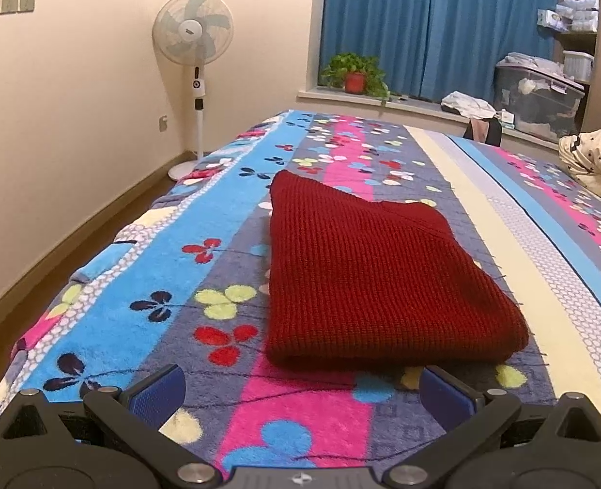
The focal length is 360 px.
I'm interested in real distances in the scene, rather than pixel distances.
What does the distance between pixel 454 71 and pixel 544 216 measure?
2119 millimetres

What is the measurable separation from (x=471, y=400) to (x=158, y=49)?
221.7 cm

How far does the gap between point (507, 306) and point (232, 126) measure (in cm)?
219.4

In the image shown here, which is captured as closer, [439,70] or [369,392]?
[369,392]

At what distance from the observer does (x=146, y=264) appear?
1.517 feet

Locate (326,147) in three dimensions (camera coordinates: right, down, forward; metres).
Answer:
(0.079, -0.303, 1.098)

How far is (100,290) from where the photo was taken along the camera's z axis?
40.4cm

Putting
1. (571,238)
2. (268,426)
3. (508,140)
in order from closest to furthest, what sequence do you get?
(268,426), (571,238), (508,140)

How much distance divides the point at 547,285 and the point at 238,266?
0.501 metres

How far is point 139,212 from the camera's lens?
1.753 m

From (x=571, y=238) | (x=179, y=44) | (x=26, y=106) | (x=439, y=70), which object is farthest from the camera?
(x=439, y=70)

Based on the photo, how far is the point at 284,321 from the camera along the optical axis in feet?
1.075

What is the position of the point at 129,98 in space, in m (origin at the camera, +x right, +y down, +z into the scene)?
(-0.891, -0.788, 1.638)

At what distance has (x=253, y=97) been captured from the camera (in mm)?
2149

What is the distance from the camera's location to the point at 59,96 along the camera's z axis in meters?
1.136

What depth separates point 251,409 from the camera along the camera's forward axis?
0.283m

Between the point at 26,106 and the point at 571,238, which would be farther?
the point at 26,106

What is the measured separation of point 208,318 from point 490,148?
1.658 m

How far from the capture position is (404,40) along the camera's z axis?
94.39 inches

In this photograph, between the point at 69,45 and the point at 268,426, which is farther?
the point at 69,45

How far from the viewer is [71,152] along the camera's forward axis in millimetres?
1294

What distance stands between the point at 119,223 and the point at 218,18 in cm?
122.1

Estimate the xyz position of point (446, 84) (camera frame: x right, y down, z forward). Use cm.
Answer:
(112.3, -128.1, 246.8)
